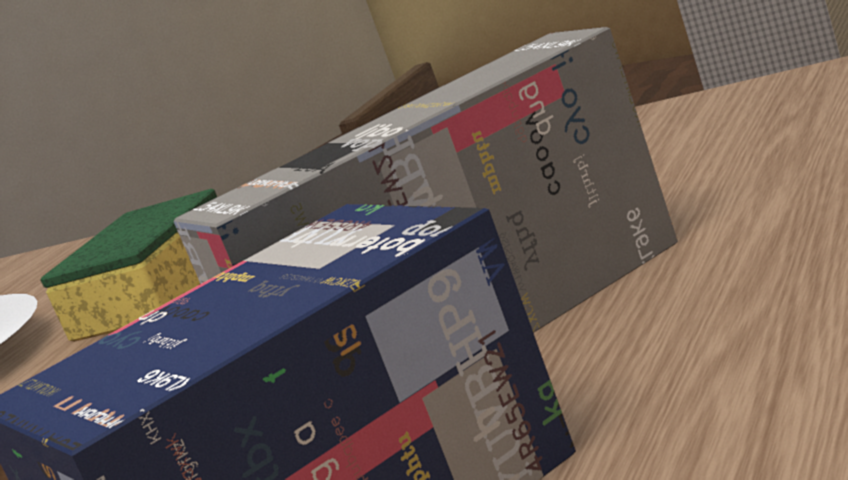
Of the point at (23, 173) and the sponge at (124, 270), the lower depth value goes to the sponge at (124, 270).
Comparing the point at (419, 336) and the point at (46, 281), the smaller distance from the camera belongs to the point at (419, 336).
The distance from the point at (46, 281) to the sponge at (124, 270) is 4.5 centimeters.
